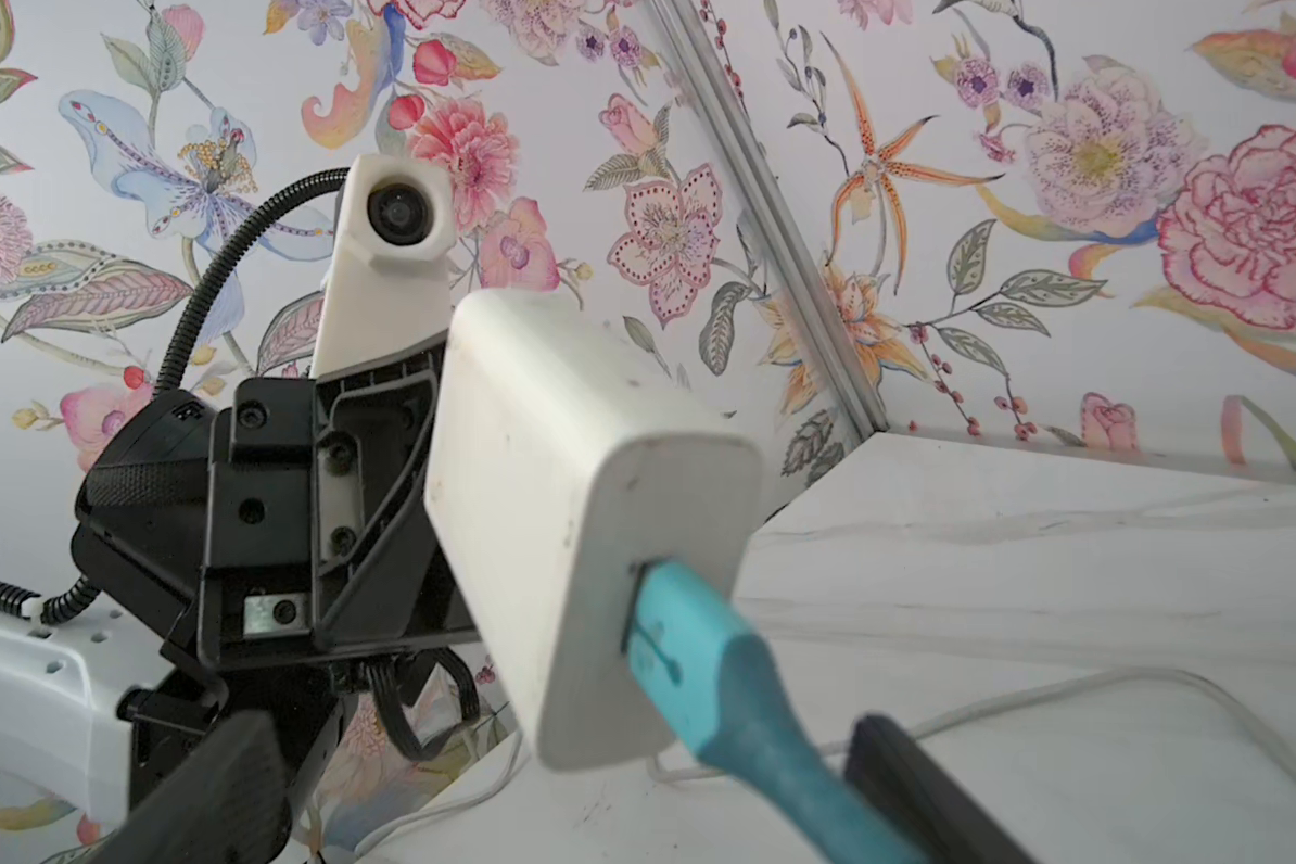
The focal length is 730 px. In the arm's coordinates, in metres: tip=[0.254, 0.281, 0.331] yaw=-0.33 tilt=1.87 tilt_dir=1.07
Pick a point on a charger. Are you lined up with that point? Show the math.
Charger: at (593, 518)
Going straight down, the gripper lands at: (565, 768)
Error right in the picture ≈ 0.019 m
Error up in the picture ≈ -0.008 m (as if seen from straight overhead; perspective puts the point's pixel above the landing spot)
Picture right, in the arm's axes = (cos(yaw), sin(yaw)) = (cos(-0.33), sin(-0.33)) = (0.946, -0.324)
Picture up, in the arm's axes = (-sin(yaw), cos(yaw)) = (0.324, 0.946)
Move = error right * picture right + error up * picture up = 0.019 * (0.946, -0.324) + (-0.008) * (0.324, 0.946) = (0.015, -0.014) m
Target = tip + move = (0.254, 0.281) + (0.015, -0.014) = (0.269, 0.267) m
Length of the move = sqrt(0.015^2 + (-0.014)^2) = 0.021 m
Lined up (within 0.02 m)? 0.021 >= 0.02, so no
